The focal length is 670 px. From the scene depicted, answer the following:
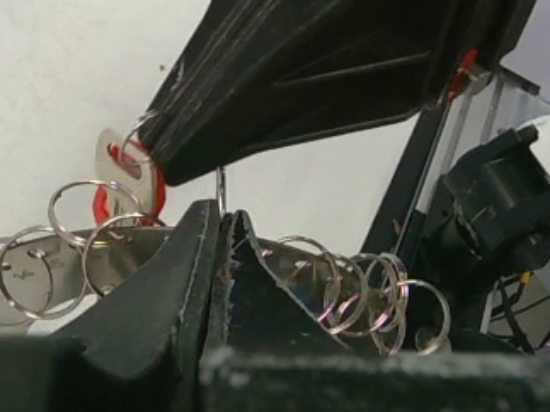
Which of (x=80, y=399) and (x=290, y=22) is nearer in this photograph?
(x=80, y=399)

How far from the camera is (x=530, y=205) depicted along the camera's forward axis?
455 mm

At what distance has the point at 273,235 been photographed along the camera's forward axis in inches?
21.60

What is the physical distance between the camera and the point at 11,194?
1.615 ft

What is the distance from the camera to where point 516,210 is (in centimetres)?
46.0

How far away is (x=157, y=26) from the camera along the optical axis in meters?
0.643

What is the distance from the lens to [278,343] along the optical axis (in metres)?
0.079

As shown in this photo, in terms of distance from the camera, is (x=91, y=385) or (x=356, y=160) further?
(x=356, y=160)

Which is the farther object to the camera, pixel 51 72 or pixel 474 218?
pixel 51 72

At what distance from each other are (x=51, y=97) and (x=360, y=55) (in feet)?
1.437

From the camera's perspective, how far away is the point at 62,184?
51.0 centimetres

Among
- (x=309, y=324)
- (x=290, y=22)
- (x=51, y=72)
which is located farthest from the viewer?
(x=51, y=72)

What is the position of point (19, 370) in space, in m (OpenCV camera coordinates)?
(-0.013, 0.008, 0.034)

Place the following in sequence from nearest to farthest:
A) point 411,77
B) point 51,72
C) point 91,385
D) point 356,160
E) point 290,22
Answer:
point 91,385
point 290,22
point 411,77
point 51,72
point 356,160

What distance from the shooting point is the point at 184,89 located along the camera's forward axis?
171 mm

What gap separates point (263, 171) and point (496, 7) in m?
0.416

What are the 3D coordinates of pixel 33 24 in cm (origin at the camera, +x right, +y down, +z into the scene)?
(-22.3, -16.7, 59.4)

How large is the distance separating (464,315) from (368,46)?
416 mm

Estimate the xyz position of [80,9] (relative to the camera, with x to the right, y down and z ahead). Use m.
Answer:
(-0.187, -0.189, 0.623)

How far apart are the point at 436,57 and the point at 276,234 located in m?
0.380

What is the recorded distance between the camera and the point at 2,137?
0.517 m

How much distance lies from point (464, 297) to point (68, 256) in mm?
443

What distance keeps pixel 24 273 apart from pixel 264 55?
3.19 inches
